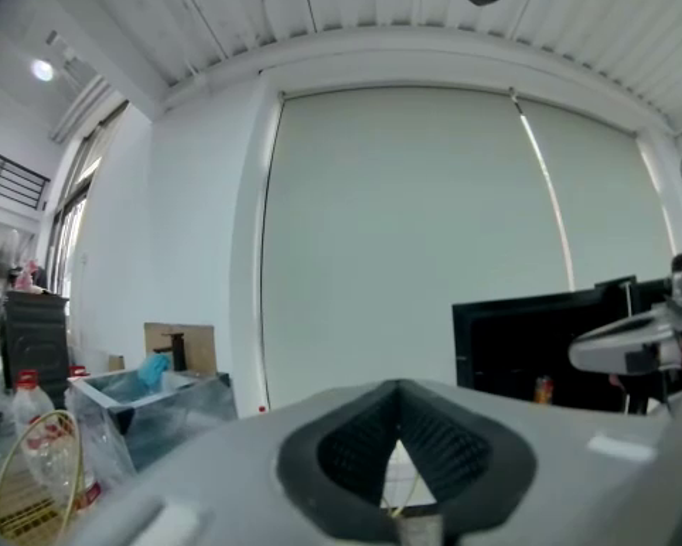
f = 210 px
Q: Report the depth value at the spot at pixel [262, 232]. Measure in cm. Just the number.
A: 121.8
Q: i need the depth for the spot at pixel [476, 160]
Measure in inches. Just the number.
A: 40.1
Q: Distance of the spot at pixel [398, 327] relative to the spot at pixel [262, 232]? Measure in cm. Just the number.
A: 90.1
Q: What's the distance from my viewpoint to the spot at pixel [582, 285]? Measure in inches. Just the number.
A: 30.3
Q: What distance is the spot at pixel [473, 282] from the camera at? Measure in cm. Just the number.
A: 93.9
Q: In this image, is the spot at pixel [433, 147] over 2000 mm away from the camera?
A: no
